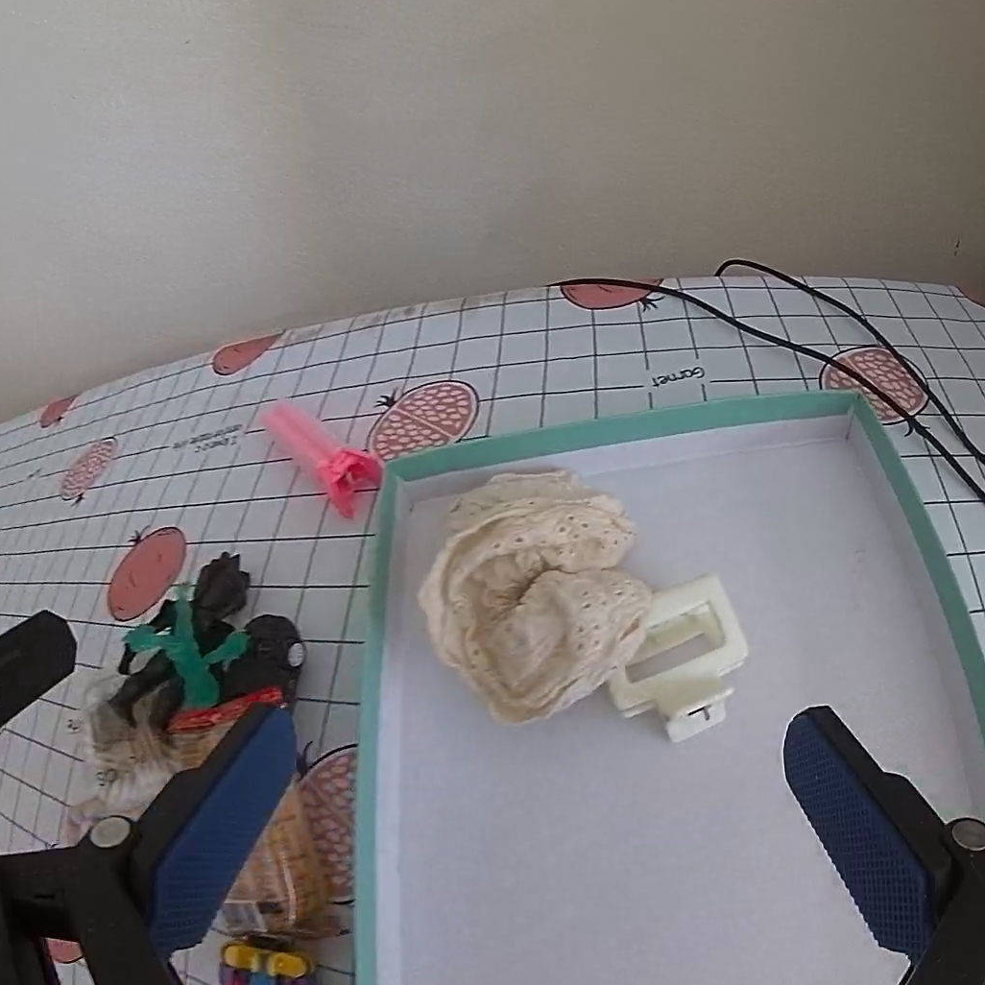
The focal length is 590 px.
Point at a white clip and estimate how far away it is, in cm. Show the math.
Location: (686, 695)
Edge pixels: (659, 712), (723, 589)
Apparent size = sqrt((723 - 659)**2 + (712 - 589)**2) = 139 px
True size ~ 4.9 cm
Distance = focal length * true size / apparent size = 590 * 4.9 / 139 = 20.8 cm
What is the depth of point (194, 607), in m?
0.25
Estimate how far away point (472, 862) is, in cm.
19.3
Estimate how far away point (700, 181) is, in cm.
36.6
